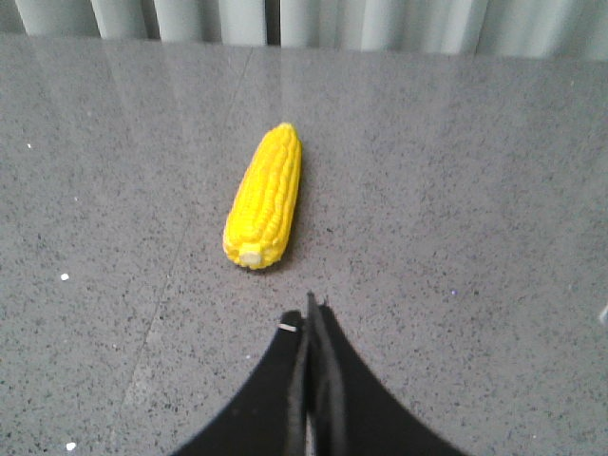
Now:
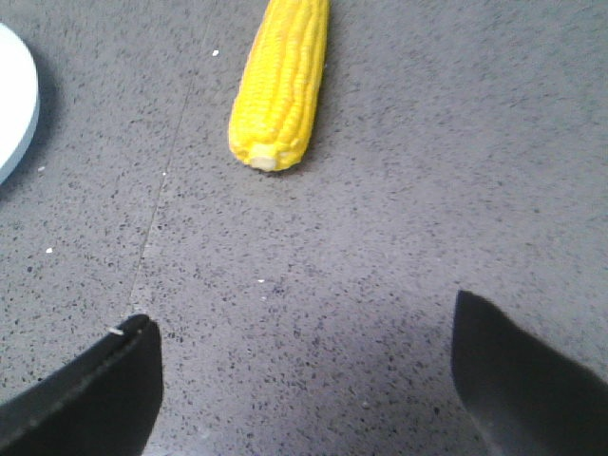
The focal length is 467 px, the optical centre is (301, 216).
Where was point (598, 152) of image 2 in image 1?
[521, 248]
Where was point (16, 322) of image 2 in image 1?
[29, 401]
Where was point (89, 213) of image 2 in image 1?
[102, 309]
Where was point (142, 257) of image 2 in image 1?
[145, 342]
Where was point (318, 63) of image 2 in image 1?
[293, 187]
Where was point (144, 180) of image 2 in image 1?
[151, 282]
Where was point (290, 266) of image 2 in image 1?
hidden
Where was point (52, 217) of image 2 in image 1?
[70, 313]
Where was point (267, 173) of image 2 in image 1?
[253, 271]
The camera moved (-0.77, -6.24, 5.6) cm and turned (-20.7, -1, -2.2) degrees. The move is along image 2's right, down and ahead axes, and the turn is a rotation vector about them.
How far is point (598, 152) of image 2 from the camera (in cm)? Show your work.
Same point in image 1: (521, 248)
Lens distortion: small
Corrected for the turn = (521, 248) rotated by (20.7, 1, 2.2) degrees = (542, 84)
Shift in y = 84 - 152 = -68 px
Pixels from centre = 84 - 216 = -132 px
Depth = (focal length × move down - pixels from centre × move ahead) / shift = (467 × (-6.24) - (-132) × 5.6) / (-68) = (-2914.08 - (-739.2)) / (-68) = -2174.88 / (-68) = 32.0 cm
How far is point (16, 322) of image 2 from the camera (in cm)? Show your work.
Same point in image 1: (29, 401)
Lens distortion: small
Corrected for the turn = (29, 401) rotated by (20.7, 1, 2.2) degrees = (54, 213)
Shift in y = 213 - 322 = -109 px
Pixels from centre = 213 - 216 = -3 px
Depth = (focal length × move down - pixels from centre × move ahead) / shift = (467 × (-6.24) - (-3) × 5.6) / (-109) = (-2914.08 - (-16.8)) / (-109) = -2897.28 / (-109) = 26.6 cm
